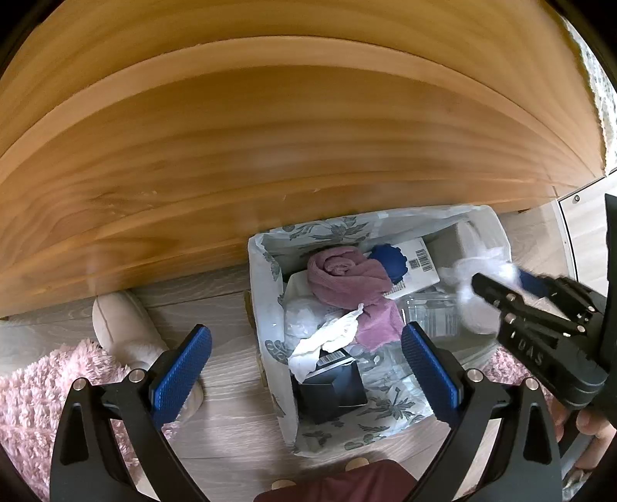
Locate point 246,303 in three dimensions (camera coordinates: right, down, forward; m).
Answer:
(-0.088, 0.066, 0.343)

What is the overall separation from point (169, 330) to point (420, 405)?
1.183ft

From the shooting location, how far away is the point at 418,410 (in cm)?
18.0

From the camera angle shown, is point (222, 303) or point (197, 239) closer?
point (197, 239)

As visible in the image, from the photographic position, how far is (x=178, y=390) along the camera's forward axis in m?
0.069

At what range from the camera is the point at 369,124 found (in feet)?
0.262

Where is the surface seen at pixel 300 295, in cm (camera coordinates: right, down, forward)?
(-0.4, 3.9, 25.2)

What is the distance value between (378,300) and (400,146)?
6.97 inches

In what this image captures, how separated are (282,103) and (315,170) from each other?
0.049m

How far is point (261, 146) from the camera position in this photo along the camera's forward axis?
8.2 cm

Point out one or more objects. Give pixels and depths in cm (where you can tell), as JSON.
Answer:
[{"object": "bin", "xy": [266, 294], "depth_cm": 17.4}, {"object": "clear container", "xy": [428, 313]}, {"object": "barcoded white box", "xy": [418, 263], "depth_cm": 29.7}, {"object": "black box", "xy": [332, 386], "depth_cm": 20.7}, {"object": "pink cloth", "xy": [343, 278], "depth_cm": 22.5}, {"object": "pink shag rug", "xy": [35, 390]}]

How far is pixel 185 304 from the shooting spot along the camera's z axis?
1.098 feet

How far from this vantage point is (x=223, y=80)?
0.154 ft

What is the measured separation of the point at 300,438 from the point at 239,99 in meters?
0.247

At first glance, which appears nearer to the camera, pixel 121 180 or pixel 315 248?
pixel 121 180

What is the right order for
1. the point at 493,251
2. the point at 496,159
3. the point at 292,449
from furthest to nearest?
the point at 493,251
the point at 292,449
the point at 496,159

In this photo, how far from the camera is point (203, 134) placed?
0.066m

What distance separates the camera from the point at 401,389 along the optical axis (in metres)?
0.220
